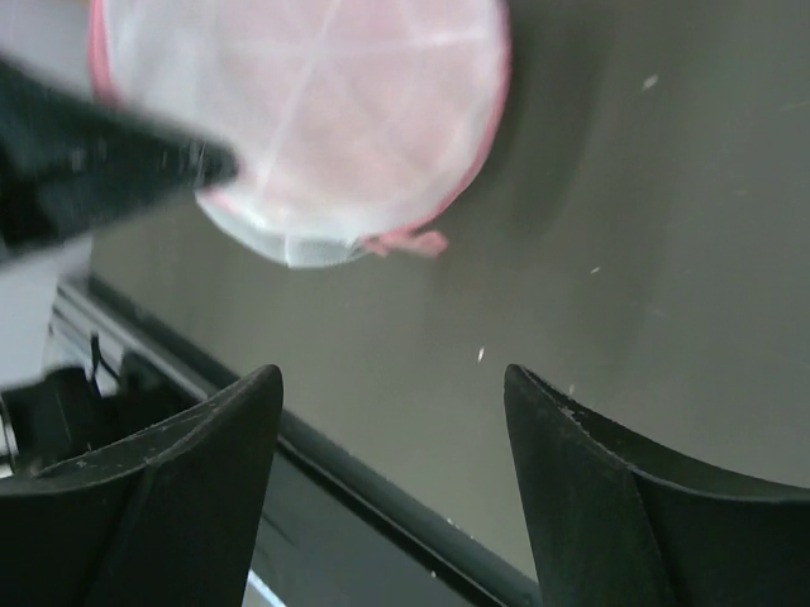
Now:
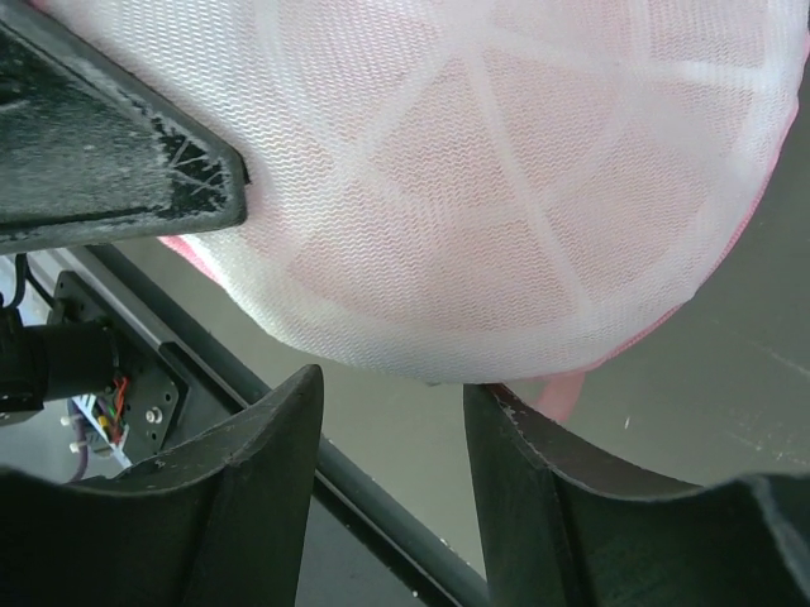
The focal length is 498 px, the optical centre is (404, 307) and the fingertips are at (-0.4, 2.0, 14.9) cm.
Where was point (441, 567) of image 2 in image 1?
[453, 549]
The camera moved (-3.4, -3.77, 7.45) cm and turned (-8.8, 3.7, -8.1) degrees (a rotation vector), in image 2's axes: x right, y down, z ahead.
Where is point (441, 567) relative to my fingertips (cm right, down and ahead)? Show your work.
In image 1: (453, 549)
Lens distortion: small
Corrected for the turn = (453, 549) rotated by (8.8, -3.7, 8.1) degrees = (392, 462)
Shift in y = 462 − 567 = -105 px
Pixels from centre = 462 − 307 = 155 px
Depth = (focal length × move down − pixels from centre × move ahead) / shift = (498 × (-3.77) − 155 × 7.45) / (-105) = (-1877.46 − 1154.75) / (-105) = -3032.21 / (-105) = 28.9 cm
Right of the camera = (x − centre x) × depth / focal length = (441 − 404) × 28.9 / 498 = 2.1 cm
Down from the camera = (y − centre y) × depth / focal length = (567 − 307) × 28.9 / 498 = 15.1 cm
Offset = (right, down, depth) − fingertips = (2.1, 15.1, 28.9) − (-0.4, 2.0, 14.9) = (2.5, 13.1, 14.0) cm
Is that point where the fingertips would close? no
